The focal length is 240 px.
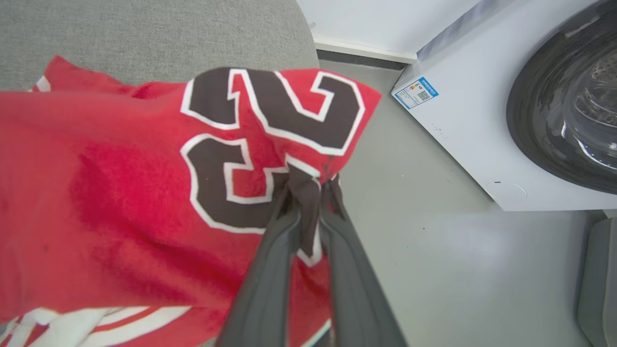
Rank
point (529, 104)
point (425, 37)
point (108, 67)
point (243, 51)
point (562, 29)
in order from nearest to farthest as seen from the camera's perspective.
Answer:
point (108, 67)
point (243, 51)
point (562, 29)
point (529, 104)
point (425, 37)

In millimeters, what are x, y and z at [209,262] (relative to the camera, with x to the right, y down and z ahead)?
(-54, 51, 128)

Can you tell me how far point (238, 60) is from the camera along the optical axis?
205 millimetres

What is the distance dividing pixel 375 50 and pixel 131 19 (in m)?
0.64

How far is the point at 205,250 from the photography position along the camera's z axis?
128mm

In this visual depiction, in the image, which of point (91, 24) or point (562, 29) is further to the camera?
point (562, 29)

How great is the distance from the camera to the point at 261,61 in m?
0.22

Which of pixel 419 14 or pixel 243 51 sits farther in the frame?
pixel 419 14

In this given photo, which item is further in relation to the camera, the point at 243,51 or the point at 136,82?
the point at 243,51

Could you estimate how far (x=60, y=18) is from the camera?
0.501 feet

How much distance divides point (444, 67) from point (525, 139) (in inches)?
11.11

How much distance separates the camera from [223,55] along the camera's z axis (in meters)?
0.20

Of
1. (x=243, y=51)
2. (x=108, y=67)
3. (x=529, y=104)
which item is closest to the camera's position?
(x=108, y=67)

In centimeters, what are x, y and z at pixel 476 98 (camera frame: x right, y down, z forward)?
(48.5, -20.4, 66.2)

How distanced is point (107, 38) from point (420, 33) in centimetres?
71.3

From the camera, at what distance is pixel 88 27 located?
159mm

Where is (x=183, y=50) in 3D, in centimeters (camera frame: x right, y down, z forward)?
(-9.9, -9.5, 18.5)

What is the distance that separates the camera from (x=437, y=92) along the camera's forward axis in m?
0.70

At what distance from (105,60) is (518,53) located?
77.5 cm

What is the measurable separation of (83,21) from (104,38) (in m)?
0.02

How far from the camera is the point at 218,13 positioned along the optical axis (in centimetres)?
20.9

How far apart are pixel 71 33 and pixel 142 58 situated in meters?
0.05

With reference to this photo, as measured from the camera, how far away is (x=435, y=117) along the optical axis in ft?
2.44
